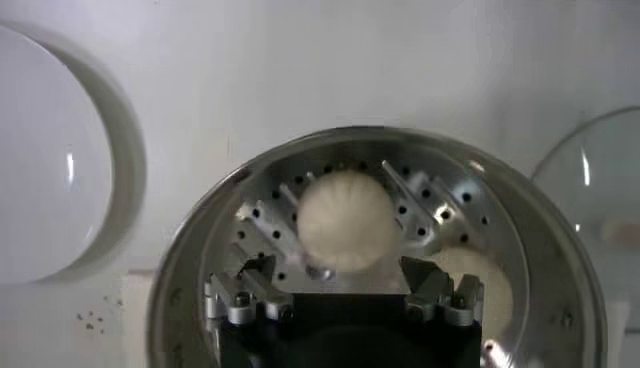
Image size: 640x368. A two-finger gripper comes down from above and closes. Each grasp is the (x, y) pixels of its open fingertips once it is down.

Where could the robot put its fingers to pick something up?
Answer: [[287, 222], [404, 215]]

